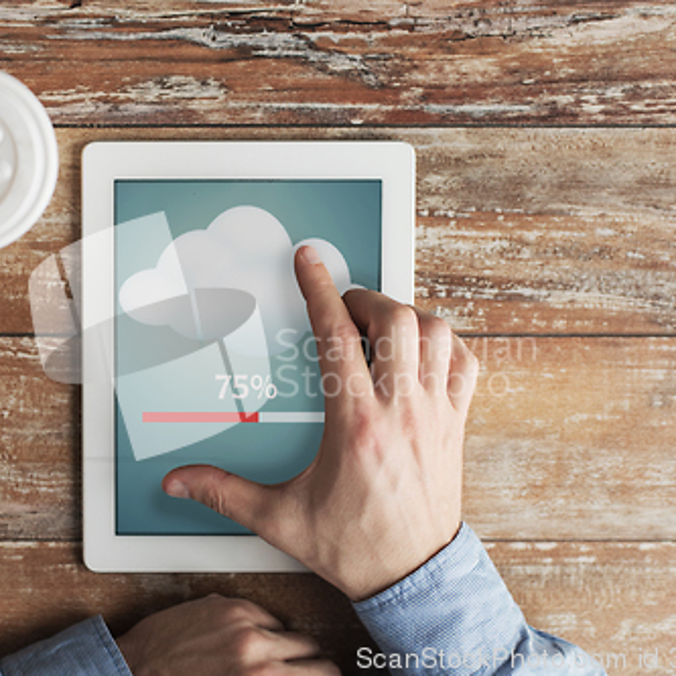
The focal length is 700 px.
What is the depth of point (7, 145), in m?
0.350
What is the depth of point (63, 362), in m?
0.392
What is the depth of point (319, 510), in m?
0.339
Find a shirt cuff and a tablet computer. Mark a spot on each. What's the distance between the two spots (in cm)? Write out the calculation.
Shirt cuff: at (447, 607), depth: about 34.3 cm
Tablet computer: at (216, 325), depth: about 38.8 cm
Difference in the image plane: about 18.2 cm
Depth difference = 38.8 - 34.3 = 4.5 cm
Straight-line distance = sqrt(difference in the image plane^2 + depth difference^2) = sqrt(18.2^2 + 4.5^2) = 18.7 cm
